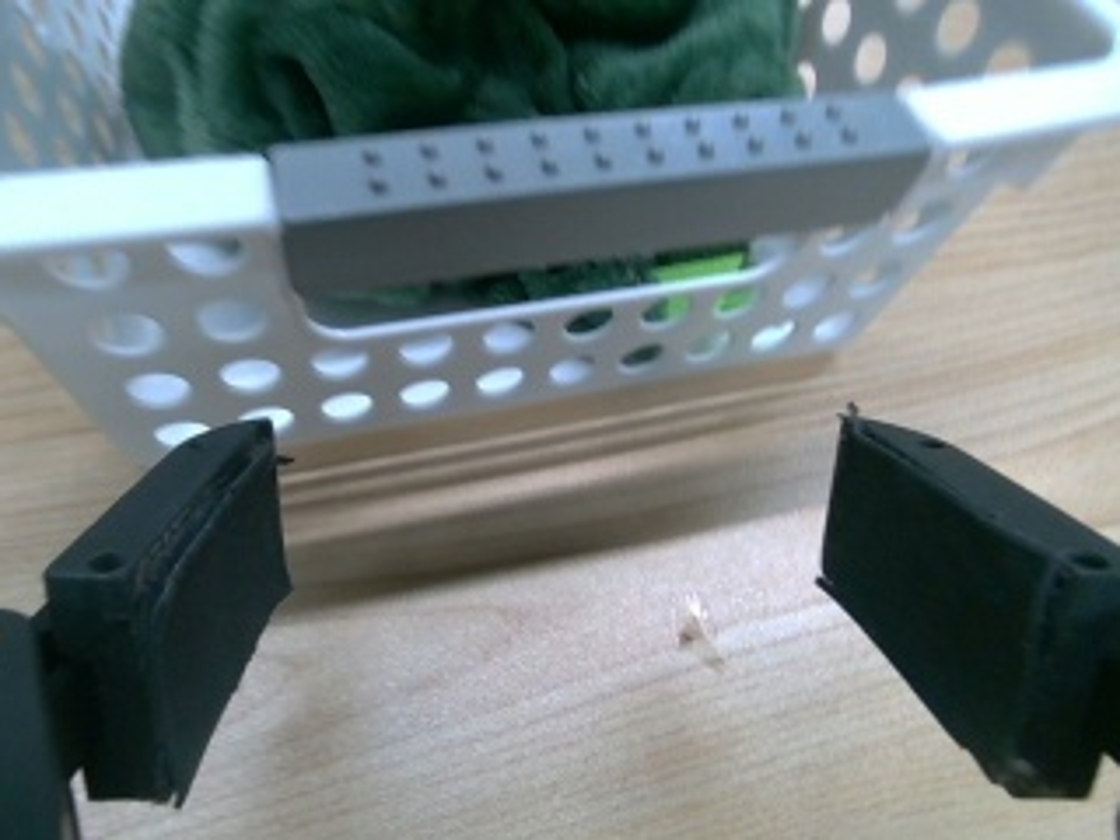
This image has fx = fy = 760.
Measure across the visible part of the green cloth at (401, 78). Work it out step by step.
Actual span ≈ 13.8 cm
Opposite edges: (124, 78), (796, 78)
Apparent span = 796 − 124 = 672 px
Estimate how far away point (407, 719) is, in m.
0.13
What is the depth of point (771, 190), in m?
0.09
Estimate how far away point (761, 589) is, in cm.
14.2
